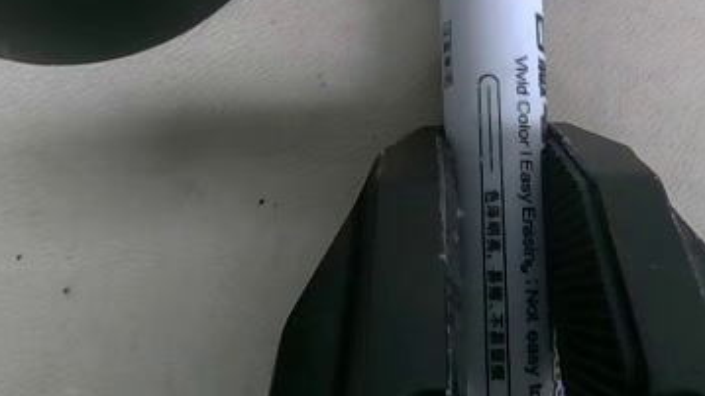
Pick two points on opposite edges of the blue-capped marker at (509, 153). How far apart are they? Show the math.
True size ≈ 1.0 cm
Endpoints: (454, 157), (540, 152)
Size in pixels = √((540 - 454)² + (157 - 152)²) = 86 px
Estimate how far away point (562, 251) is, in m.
0.083
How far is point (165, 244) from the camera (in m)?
0.099
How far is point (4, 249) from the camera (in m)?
0.097
